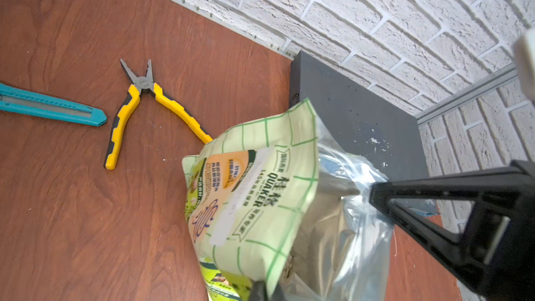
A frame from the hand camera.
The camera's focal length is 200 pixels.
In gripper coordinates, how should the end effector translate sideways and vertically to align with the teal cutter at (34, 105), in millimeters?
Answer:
The in-plane displacement from the gripper axis to the teal cutter at (34, 105) amounts to 282 millimeters left and 46 millimeters up.
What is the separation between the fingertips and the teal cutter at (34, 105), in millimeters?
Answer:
I'd put it at 344 millimeters.
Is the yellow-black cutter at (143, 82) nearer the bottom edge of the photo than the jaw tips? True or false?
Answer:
False.
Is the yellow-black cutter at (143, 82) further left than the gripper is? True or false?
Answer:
True.
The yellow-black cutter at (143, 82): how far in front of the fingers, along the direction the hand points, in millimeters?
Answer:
About 270 millimeters along the axis.
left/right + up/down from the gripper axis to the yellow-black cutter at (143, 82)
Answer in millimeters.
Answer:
The gripper should go 190 millimeters left and 63 millimeters up.
